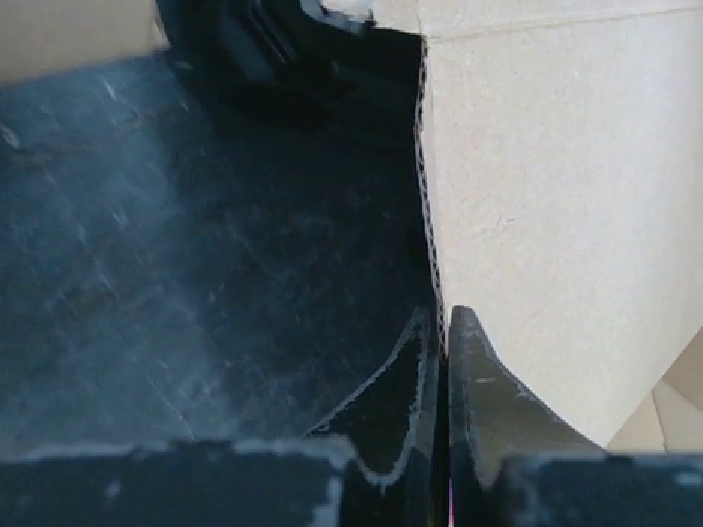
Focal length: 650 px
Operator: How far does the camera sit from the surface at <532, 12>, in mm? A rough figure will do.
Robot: about 176 mm
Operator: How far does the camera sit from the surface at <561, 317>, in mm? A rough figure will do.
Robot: about 209 mm
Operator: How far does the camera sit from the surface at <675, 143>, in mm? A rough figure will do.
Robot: about 261 mm
